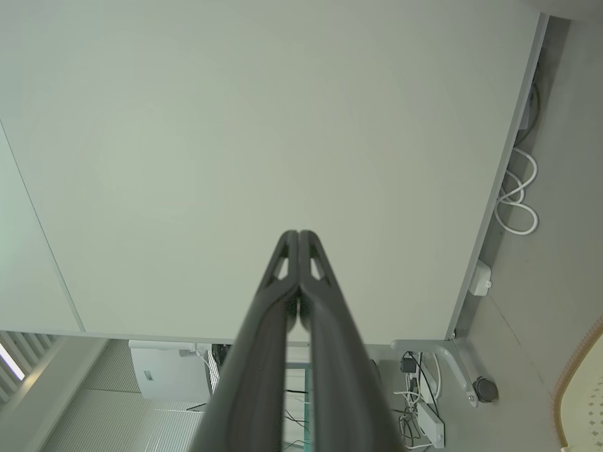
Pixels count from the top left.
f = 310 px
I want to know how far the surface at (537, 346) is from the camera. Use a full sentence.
Measured from the camera, the surface at (537, 346) is 679 mm away.
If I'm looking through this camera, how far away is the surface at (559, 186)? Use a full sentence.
From the look of it, the surface at (559, 186) is 623 mm from the camera.
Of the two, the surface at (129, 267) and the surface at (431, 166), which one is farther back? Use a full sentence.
Of the two, the surface at (129, 267) and the surface at (431, 166), the farther is the surface at (129, 267).
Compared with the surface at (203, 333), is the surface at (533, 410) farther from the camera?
No
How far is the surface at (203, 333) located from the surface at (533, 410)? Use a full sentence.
The surface at (533, 410) lies at a distance from the surface at (203, 333) of about 911 mm.
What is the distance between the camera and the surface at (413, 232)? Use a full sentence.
The distance between the lens and the surface at (413, 232) is 796 mm.
